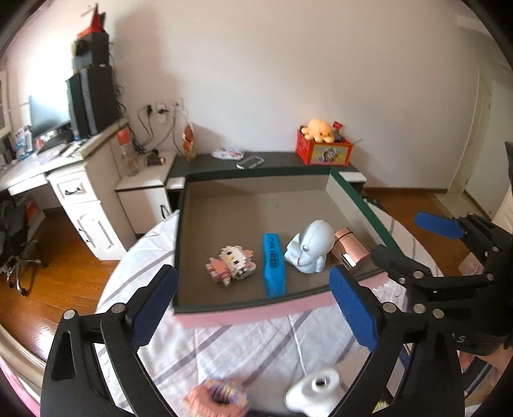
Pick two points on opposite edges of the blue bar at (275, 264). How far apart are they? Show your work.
Real size ≈ 2.6 cm
Edge pixels: (263, 266), (284, 264)
Size in pixels = √((284 − 263)² + (266 − 264)²) = 21 px
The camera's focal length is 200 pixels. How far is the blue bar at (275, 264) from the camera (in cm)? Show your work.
Distance = focal length × real size ÷ size in pixels = 200 × 2.6 ÷ 21 = 24.8 cm
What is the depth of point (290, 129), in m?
1.20
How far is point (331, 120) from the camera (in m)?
1.18
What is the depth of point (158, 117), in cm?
100.5
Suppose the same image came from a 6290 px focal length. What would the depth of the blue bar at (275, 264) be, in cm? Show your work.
Distance = focal length × real size ÷ size in pixels = 6290 × 2.6 ÷ 21 = 778.8 cm
